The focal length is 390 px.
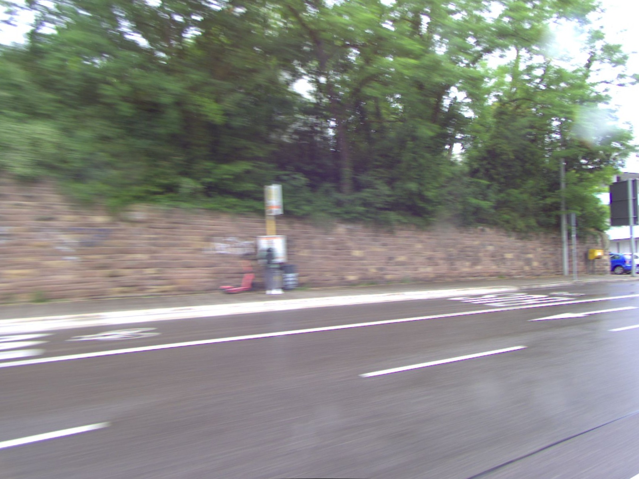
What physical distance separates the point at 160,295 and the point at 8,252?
3.82 meters

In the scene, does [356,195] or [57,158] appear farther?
[356,195]

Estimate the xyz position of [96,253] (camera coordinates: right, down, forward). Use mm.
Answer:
(-6220, 379, 11039)

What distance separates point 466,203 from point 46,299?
59.2 feet

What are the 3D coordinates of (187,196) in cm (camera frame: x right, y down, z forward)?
(-426, -134, 1272)

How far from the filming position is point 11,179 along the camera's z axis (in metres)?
10.2

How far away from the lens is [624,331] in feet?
23.8

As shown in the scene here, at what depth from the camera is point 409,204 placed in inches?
713

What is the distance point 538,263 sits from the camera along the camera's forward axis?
70.4ft

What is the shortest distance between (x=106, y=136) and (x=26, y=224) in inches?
121

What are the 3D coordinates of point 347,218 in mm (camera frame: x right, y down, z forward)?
(1092, -798, 15223)

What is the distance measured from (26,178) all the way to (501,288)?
53.0ft

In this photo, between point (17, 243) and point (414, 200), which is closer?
point (17, 243)

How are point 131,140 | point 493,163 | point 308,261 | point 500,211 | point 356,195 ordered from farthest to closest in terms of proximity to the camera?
point 500,211, point 493,163, point 356,195, point 308,261, point 131,140

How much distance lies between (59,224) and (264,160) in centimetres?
743

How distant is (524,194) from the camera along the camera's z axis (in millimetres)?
19807

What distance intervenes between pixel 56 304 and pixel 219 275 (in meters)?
4.39

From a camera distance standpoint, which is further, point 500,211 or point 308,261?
point 500,211

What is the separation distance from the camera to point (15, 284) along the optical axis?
10.1m

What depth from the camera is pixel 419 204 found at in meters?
17.4

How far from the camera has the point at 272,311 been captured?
10.9 meters

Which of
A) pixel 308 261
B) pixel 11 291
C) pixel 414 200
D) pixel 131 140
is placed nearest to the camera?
pixel 11 291

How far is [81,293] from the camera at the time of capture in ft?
35.5
